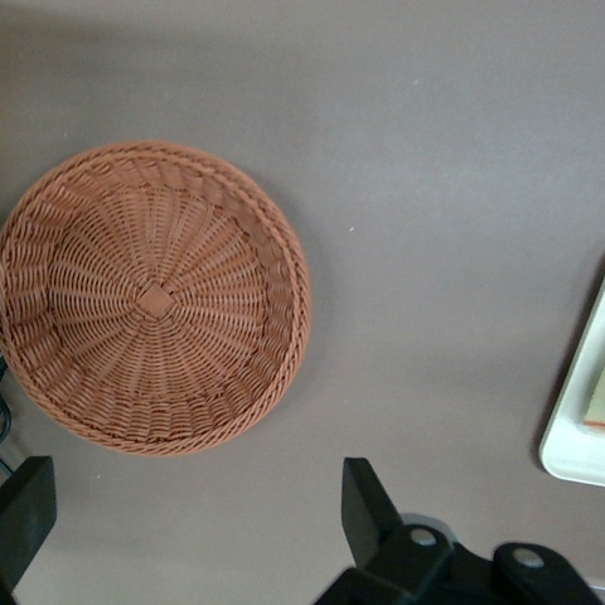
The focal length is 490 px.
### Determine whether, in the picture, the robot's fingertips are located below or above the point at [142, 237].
In the picture, the robot's fingertips are below the point at [142, 237].

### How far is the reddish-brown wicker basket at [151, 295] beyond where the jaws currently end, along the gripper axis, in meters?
Estimated 0.317 m.

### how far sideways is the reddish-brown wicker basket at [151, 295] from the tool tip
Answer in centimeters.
My estimate is 7.0 cm to the left.

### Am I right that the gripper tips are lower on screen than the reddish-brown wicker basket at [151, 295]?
Yes.

